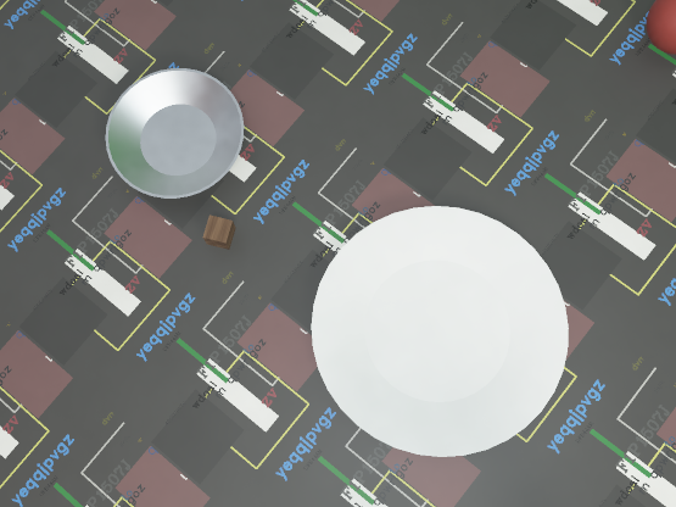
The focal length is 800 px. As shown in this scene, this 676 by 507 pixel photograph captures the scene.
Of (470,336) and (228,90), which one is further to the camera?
(228,90)

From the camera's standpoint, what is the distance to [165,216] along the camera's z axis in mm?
864

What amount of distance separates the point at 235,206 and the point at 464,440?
1.117ft

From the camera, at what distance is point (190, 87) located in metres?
0.889

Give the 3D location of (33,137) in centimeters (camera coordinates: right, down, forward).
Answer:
(-34.1, -13.0, 89.1)

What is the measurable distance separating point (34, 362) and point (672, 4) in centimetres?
75.6

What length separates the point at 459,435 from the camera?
78.3cm

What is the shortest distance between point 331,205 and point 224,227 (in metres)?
0.118

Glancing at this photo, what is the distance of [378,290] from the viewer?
83.4 centimetres

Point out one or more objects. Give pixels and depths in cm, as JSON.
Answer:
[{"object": "cube", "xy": [219, 232], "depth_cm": 83.2}, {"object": "plate", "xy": [440, 330], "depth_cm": 82.2}]

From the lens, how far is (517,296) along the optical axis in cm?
82.6

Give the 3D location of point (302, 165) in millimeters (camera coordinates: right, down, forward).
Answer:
(-38, -96, 877)

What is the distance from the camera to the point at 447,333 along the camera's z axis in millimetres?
821

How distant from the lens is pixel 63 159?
34.79 inches

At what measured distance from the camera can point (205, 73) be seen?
34.74 inches

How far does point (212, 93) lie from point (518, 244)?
36.5cm
